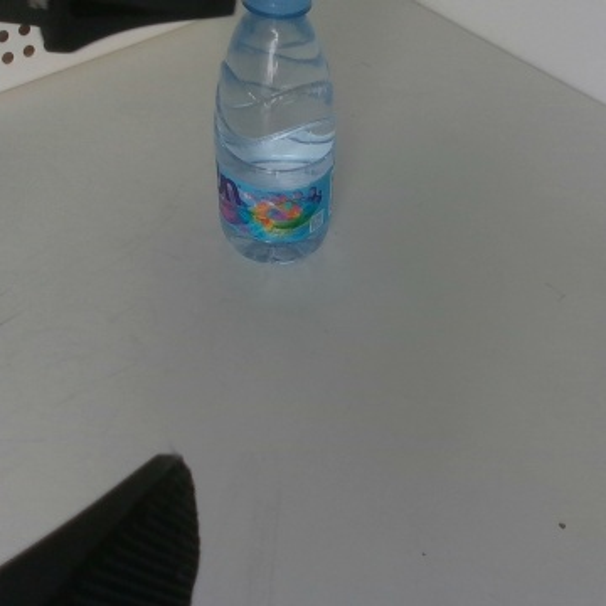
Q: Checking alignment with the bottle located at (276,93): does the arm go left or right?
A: Should be left.
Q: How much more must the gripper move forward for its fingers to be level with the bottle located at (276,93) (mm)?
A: About 293 mm, forward only.
